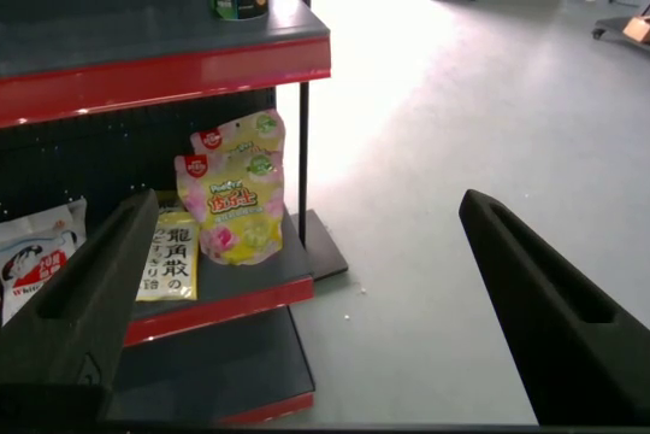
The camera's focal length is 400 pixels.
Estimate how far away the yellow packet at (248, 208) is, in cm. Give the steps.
Physical size ≈ 15.4 cm
Endpoints: (190, 212), (282, 206)
Size in the image = √((282 - 190)² + (212 - 206)²) = 92 px
Distance from the camera = focal length · physical size / size in the image = 400 · 15.4 / 92 = 67.0 cm
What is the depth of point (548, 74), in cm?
229.1
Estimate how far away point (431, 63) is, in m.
2.357
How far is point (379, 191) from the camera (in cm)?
161.2
